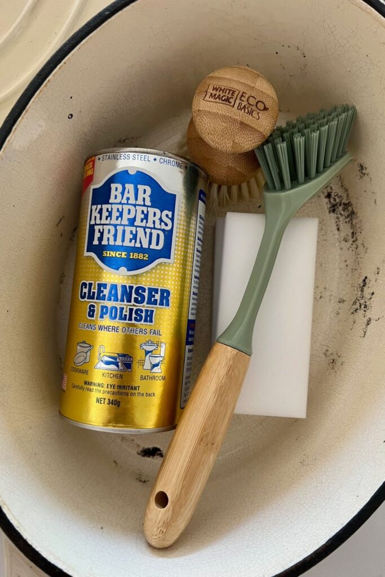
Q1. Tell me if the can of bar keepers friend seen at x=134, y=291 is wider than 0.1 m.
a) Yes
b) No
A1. b

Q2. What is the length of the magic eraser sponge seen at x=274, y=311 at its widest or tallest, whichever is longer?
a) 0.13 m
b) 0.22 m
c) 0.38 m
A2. a

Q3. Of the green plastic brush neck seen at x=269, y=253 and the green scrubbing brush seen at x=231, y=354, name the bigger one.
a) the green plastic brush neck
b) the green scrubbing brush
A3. b

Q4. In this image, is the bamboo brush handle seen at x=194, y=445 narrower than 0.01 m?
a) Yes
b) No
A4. b

